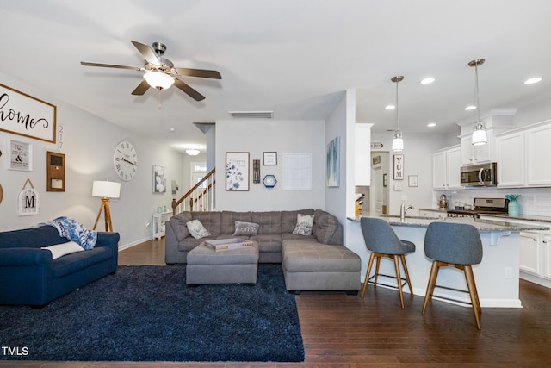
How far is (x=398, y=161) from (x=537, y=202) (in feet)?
8.26

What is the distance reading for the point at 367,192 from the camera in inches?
301

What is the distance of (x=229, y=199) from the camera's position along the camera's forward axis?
5078 mm

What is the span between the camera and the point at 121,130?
17.8 ft

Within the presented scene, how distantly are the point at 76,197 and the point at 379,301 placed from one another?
16.1ft

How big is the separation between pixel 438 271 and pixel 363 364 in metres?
1.58

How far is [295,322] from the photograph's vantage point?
92.0 inches

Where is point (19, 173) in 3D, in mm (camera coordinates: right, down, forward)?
(-3426, -138, 3285)

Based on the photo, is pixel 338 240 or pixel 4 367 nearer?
pixel 4 367

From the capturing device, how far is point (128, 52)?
8.38 feet

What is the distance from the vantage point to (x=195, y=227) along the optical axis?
4.29m

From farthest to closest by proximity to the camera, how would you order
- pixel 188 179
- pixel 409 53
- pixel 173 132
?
pixel 188 179 > pixel 173 132 > pixel 409 53

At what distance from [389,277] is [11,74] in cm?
531

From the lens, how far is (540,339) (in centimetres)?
214

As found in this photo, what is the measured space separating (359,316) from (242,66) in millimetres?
3010

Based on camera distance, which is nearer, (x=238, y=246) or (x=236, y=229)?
(x=238, y=246)

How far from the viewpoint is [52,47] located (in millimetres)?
2477

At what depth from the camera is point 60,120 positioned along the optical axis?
153 inches

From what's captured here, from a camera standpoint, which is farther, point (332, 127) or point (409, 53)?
point (332, 127)

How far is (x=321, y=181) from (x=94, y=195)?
4209mm

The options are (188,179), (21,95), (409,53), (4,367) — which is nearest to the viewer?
(4,367)

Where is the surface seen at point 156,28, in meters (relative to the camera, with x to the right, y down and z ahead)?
(-1.06, -1.38, 2.18)

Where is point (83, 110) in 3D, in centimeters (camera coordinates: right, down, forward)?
(-340, -130, 436)
